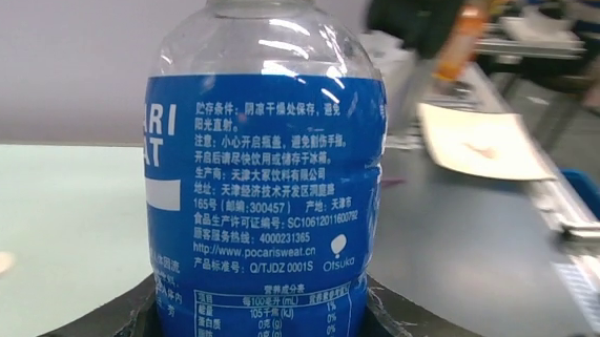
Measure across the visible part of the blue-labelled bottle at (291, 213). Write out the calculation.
Physical size ≈ 5.2 cm
Opposite edges: (148, 213), (376, 213)
Size in the image = 376 − 148 = 228 px
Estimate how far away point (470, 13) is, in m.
0.906
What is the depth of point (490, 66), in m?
1.305
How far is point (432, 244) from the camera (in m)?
0.653
